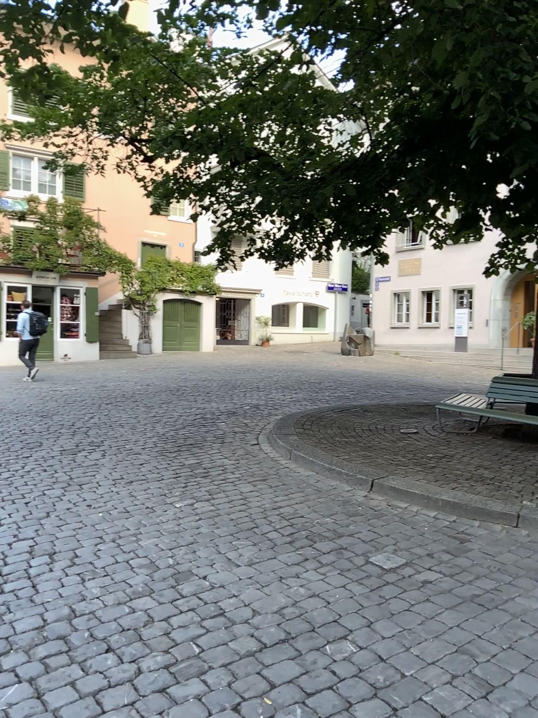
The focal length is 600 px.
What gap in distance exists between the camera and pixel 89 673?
2.42m

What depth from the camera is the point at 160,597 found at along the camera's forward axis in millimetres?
3033

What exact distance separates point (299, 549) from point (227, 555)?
455 mm

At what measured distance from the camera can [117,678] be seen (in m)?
2.38

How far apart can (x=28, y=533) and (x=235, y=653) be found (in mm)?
1996

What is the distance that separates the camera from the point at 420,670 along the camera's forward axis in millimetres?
2447

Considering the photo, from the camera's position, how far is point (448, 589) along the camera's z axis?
3.17m

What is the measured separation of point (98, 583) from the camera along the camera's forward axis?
10.5 ft

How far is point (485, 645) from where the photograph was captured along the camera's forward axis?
2.64m

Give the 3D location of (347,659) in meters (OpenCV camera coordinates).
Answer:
(0.33, 1.28, 2.52)

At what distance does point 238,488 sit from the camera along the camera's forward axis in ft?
16.1

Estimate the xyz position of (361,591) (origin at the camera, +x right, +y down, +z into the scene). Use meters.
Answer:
(0.48, 1.23, 3.12)

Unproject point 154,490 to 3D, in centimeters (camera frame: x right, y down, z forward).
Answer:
(-94, 108, 481)

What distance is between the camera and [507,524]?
162 inches
